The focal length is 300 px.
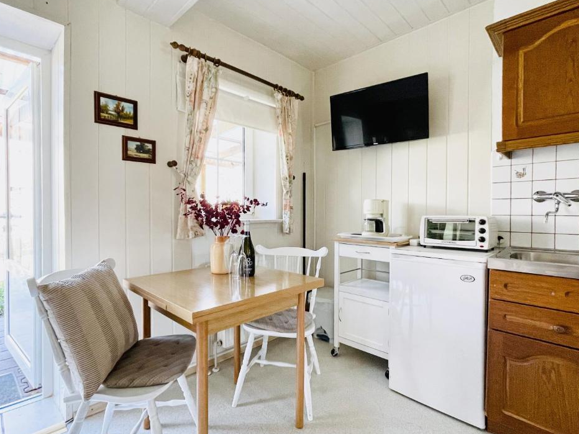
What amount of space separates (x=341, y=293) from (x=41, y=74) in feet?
8.20

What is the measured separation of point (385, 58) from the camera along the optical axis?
2.68m

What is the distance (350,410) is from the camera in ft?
5.93

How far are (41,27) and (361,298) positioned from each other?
2625 millimetres

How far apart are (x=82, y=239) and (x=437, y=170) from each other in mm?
2535

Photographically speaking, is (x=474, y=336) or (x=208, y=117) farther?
(x=208, y=117)

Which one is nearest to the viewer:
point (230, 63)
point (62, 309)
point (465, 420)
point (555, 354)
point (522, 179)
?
point (62, 309)

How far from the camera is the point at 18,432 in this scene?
155 cm

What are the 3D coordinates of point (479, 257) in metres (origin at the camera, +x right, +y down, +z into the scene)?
(1.05, 0.23, 1.64)

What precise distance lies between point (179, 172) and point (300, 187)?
136cm

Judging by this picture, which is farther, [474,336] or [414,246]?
[414,246]

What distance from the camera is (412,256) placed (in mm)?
1899

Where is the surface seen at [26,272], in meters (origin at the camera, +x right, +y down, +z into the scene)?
(-1.63, 0.34, 1.85)

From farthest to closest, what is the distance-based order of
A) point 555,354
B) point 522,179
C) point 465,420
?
point 522,179
point 465,420
point 555,354

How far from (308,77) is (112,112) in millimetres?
2065

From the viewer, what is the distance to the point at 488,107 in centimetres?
216

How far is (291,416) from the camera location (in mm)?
1750

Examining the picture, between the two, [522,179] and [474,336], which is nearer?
[474,336]

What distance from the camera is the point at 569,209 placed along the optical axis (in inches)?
72.6

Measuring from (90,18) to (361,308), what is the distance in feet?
8.55

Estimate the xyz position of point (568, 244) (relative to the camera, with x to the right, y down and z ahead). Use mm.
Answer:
(1724, 173, 1845)

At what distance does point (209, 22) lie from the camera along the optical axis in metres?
2.35

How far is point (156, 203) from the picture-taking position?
80.6 inches
